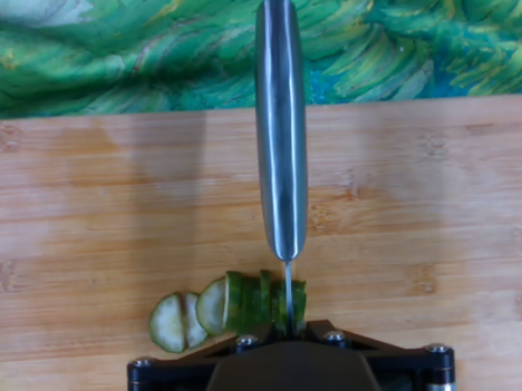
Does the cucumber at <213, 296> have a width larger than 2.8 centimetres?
No
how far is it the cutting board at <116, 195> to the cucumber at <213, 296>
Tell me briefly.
Close to 8.1 centimetres.
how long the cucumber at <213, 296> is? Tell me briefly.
close to 2.9 centimetres
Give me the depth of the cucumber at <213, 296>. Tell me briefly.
Roughly 29.2 centimetres.
